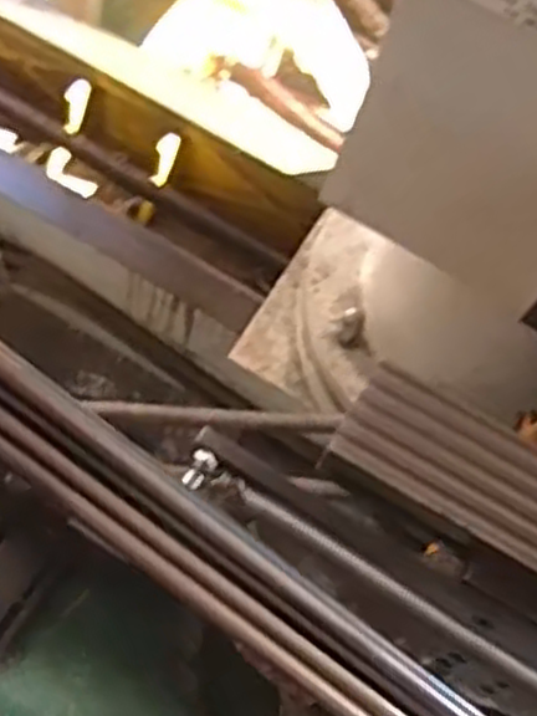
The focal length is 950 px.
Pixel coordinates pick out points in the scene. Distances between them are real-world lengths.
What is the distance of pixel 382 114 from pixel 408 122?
1.8 cm

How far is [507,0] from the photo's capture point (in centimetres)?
54.0

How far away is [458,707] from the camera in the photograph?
42.2 cm

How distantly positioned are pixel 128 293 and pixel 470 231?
1.769ft

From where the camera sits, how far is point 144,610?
143.3 cm

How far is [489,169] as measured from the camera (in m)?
0.675

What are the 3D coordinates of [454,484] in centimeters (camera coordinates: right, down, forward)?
(9.8, 6.8, 51.7)

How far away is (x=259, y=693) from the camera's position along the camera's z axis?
140.1 centimetres

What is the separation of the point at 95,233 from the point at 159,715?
0.752m

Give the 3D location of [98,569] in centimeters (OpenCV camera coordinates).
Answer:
(-26.5, 33.1, 144.0)

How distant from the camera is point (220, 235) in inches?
48.36

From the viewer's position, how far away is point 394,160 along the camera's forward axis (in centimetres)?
70.1

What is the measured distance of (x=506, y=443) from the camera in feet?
1.752

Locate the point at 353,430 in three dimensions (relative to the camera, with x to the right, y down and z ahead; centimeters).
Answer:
(4.5, 4.0, 52.0)

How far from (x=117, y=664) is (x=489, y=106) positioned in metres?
1.080

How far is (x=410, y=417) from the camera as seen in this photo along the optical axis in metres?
0.527
